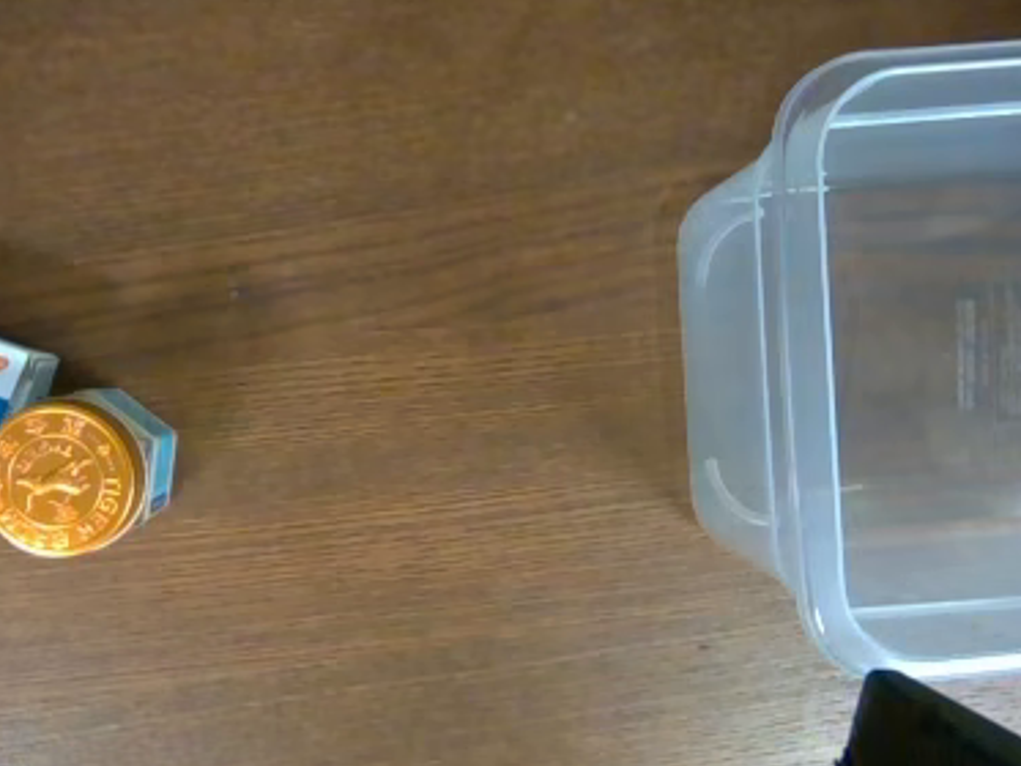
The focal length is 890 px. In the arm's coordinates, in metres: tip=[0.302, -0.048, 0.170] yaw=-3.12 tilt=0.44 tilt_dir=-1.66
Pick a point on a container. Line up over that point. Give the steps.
Container: pixel (992, 258)
Where the gripper would land: (394, 510)
Gap right in the picture ≈ 0.194 m
Gap up in the picture ≈ 0.082 m
Picture right, in the arm's axes = (cos(yaw), sin(yaw)) = (cos(-3.12), sin(-3.12)) = (-1.000, -0.022)
Picture up, in the arm's axes = (-sin(yaw), cos(yaw)) = (0.022, -1.000)
Move = gap right × picture right + gap up × picture up = 0.194 × (-1.000, -0.022) + 0.082 × (0.022, -1.000) = (-0.192, -0.086) m
Goal = tip + move = (0.302, -0.048) + (-0.192, -0.086) = (0.110, -0.134) m
Distance to move = √((-0.192)² + (-0.086)²) = 0.210 m
Lined up already (within 0.02 m)? 0.210 ≥ 0.02, so no
